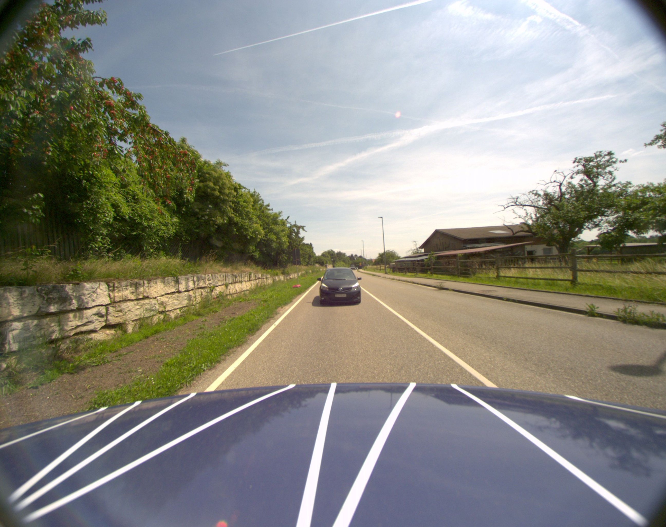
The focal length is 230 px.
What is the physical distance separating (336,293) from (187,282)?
5.24 m

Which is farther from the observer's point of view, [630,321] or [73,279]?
[630,321]

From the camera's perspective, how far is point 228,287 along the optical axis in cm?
1133

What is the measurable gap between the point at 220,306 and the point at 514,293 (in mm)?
12592

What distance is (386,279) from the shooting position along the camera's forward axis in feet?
79.8

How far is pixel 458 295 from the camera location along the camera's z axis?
1149cm

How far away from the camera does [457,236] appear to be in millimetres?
32696

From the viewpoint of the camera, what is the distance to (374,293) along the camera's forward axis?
1326cm

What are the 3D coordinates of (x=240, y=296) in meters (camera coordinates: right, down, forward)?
(-4.81, 1.53, 11.96)

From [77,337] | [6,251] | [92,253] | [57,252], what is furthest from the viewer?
[92,253]

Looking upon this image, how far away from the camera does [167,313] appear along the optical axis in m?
6.98

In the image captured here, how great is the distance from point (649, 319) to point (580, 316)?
112 cm

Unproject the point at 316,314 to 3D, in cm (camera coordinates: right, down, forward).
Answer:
(-63, 167, 807)

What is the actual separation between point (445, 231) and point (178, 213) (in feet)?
120

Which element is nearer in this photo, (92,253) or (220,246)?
(92,253)

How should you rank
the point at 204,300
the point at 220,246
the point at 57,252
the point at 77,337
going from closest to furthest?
1. the point at 77,337
2. the point at 57,252
3. the point at 204,300
4. the point at 220,246

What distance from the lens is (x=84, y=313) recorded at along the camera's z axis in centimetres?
467

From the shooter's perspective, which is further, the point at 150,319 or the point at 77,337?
the point at 150,319

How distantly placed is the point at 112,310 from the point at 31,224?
2134 millimetres

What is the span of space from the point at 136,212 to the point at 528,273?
1702 centimetres

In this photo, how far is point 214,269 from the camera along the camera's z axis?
11030 millimetres

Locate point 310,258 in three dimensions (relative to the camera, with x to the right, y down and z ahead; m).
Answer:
(-5.58, -1.88, 55.17)

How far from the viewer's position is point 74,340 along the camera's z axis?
14.7 ft
